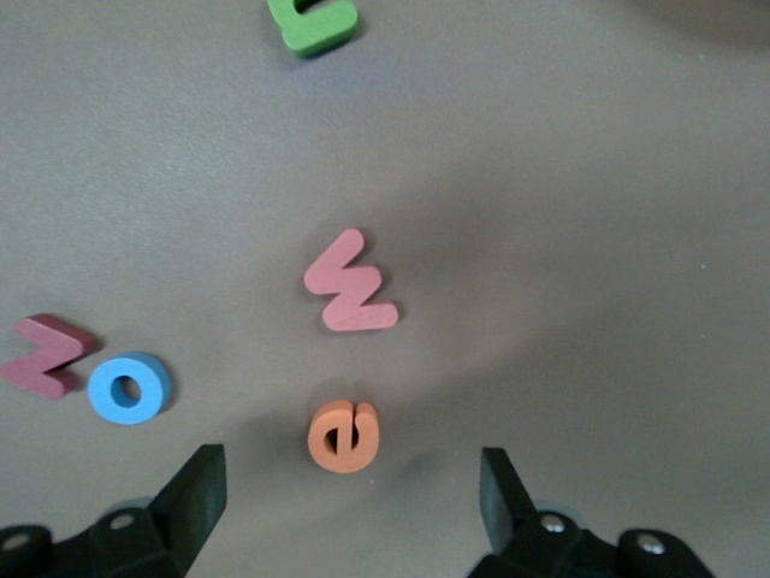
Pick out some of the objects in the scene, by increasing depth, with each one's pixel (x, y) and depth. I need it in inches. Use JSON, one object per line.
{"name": "green foam letter", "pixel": [324, 28], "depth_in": 5.5}
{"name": "pink foam letter", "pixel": [330, 273], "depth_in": 6.1}
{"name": "pink foam letter", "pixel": [42, 371], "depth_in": 6.2}
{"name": "blue foam letter", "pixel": [106, 394], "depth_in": 6.3}
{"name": "orange foam letter", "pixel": [339, 441], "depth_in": 6.5}

